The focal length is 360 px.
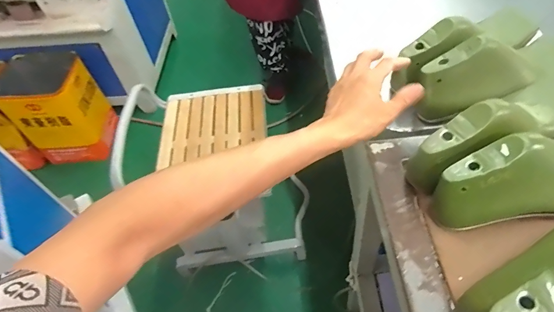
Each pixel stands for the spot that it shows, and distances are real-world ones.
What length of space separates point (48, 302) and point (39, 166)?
1.512 meters

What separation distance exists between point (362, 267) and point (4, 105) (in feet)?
4.080

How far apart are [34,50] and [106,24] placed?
256 mm

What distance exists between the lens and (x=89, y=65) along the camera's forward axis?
4.738ft

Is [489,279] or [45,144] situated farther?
[45,144]

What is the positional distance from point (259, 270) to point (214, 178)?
0.869 metres

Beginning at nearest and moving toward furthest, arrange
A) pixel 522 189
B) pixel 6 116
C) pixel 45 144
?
pixel 522 189 < pixel 6 116 < pixel 45 144

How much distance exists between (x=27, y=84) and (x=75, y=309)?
143.5 centimetres

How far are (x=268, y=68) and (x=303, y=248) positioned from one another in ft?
2.916

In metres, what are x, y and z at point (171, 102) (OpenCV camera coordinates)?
(-0.297, -0.152, 1.072)

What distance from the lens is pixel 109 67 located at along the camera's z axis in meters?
1.482

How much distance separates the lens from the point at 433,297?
1.100 ft

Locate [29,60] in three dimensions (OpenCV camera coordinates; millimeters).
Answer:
(-876, -338, 1389)

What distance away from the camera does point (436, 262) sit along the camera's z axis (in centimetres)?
36.0

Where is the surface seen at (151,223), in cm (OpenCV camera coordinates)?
(-10.0, 5.5, 29.9)

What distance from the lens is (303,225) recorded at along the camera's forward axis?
1135mm

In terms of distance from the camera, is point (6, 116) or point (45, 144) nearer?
point (6, 116)

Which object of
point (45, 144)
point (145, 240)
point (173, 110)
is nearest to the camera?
point (145, 240)

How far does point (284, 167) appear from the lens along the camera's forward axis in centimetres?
35.9

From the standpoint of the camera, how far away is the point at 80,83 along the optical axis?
131.7 cm

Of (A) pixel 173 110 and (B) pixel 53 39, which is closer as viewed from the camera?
(A) pixel 173 110

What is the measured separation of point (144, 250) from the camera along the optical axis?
0.299 meters

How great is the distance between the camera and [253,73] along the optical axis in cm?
189.3
